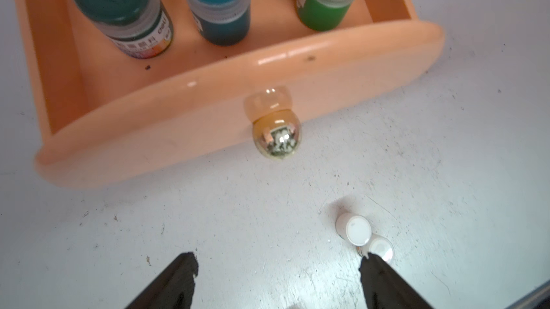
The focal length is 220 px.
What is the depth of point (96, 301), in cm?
25.0
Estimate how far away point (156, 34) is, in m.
0.12
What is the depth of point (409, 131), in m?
0.33
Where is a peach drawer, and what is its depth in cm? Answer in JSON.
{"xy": [130, 115], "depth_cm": 6.2}
